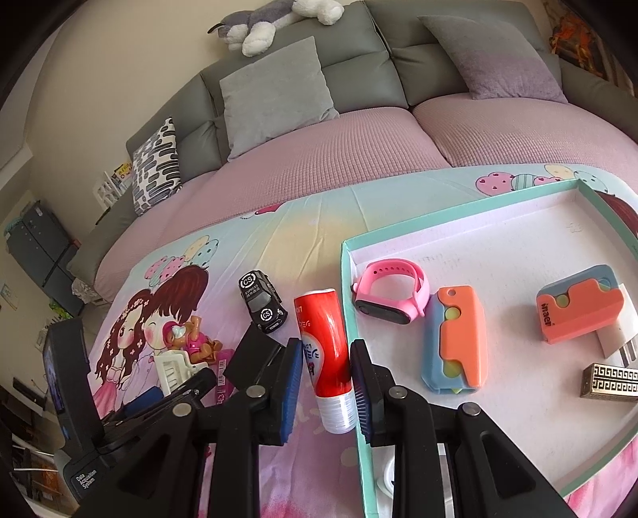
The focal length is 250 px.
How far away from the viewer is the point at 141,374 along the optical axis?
25.1cm

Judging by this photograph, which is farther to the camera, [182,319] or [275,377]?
[182,319]

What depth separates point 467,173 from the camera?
252mm

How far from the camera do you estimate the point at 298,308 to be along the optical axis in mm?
121

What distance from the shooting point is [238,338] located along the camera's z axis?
22.7 cm

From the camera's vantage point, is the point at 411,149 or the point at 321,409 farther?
the point at 411,149

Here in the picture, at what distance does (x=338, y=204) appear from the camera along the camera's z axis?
299 mm

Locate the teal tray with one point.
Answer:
(349, 319)

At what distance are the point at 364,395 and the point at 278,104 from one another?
0.810 metres

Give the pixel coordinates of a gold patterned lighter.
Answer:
[610,381]

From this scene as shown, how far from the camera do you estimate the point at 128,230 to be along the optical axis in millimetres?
929

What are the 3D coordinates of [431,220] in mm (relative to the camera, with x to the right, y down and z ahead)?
(93, -52, 192)

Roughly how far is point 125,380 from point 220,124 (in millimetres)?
1027

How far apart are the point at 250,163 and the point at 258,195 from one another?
22.8 cm

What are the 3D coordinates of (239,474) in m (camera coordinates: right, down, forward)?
(-0.020, 0.047, 0.043)

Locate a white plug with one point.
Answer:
[618, 339]

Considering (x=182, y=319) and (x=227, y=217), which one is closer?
(x=182, y=319)

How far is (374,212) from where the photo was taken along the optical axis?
0.262 m

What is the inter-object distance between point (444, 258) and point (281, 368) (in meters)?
0.164

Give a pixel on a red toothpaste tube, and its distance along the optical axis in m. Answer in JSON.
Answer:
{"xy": [325, 339], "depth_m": 0.112}

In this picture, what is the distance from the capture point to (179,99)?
2.566ft
